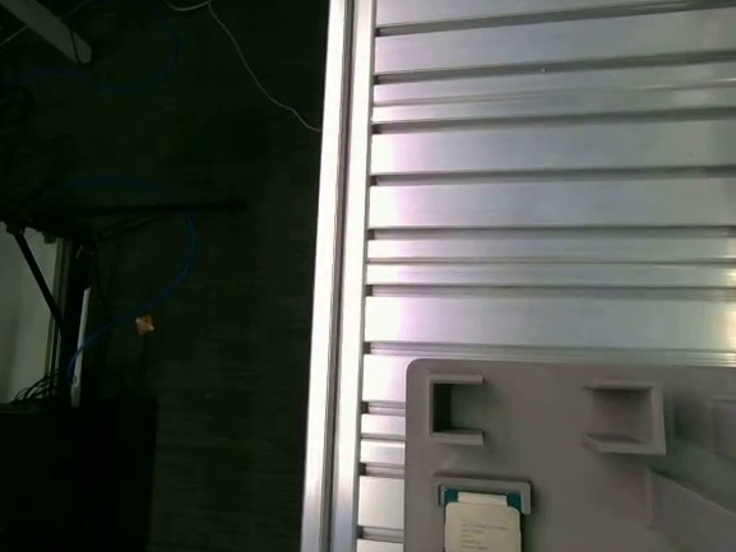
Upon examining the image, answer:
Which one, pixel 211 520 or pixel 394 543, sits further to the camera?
pixel 211 520

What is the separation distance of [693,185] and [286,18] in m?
1.16

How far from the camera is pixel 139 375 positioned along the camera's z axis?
1157 mm

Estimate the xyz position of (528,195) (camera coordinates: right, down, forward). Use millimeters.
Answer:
(107, -53, 337)

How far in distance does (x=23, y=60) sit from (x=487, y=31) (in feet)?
4.64

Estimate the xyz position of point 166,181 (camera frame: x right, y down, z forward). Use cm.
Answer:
(-48.9, -22.8, 121.5)

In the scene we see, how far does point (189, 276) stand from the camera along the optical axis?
1.17 metres

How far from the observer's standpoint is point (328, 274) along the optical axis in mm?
342

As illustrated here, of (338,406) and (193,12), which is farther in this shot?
(193,12)

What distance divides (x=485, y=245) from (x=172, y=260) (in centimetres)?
100.3

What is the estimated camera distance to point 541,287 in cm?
33.1

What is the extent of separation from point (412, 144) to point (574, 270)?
0.447 feet

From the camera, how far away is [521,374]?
0.32m

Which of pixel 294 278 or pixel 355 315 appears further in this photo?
pixel 294 278

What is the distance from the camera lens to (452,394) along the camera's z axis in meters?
0.32

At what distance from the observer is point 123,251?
1193 millimetres

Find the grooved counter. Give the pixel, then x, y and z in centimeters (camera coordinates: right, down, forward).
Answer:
(563, 162), at (12.9, -7.5, 33.6)

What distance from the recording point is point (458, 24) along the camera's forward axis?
35.1 centimetres

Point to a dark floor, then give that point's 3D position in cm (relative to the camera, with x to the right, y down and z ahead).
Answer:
(245,355), at (-27.7, 17.9, 113.4)

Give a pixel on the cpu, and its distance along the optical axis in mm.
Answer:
[484,536], 294 mm

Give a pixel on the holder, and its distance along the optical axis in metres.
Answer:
(523, 493), 0.296 metres
